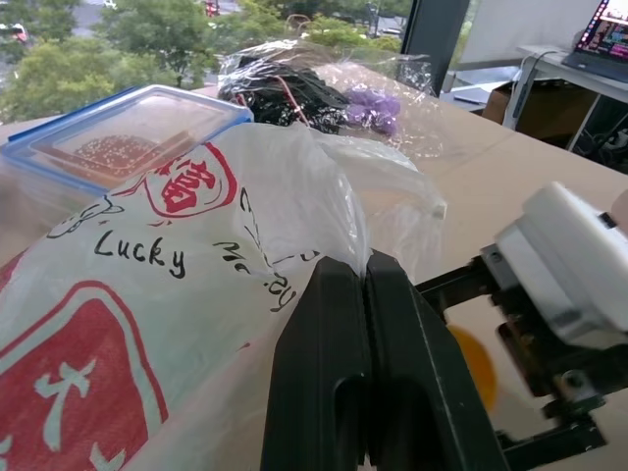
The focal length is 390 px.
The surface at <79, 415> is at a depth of 11 centimetres.
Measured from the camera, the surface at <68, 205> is 29 centimetres away.
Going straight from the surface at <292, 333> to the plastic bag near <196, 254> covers 7 centimetres.
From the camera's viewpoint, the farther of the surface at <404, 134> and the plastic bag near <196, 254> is the surface at <404, 134>.
